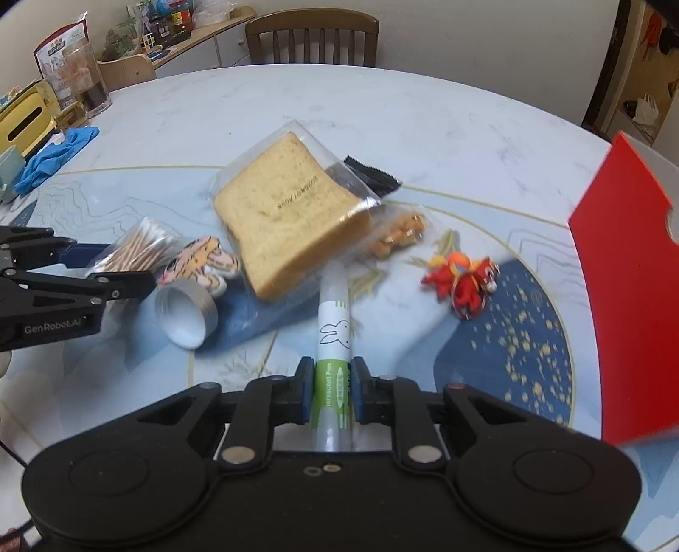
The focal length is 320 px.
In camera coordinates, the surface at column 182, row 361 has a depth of 7 inches.
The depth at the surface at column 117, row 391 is 6 inches.
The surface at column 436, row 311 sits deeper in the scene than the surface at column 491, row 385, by 1 inch.
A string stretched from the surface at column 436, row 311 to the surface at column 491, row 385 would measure 2 inches.
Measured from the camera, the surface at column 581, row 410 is 6 inches away.
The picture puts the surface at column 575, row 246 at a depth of 8 inches.
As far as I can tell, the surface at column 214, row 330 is 7 inches from the camera.
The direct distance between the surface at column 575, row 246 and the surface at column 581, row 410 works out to 6 inches.
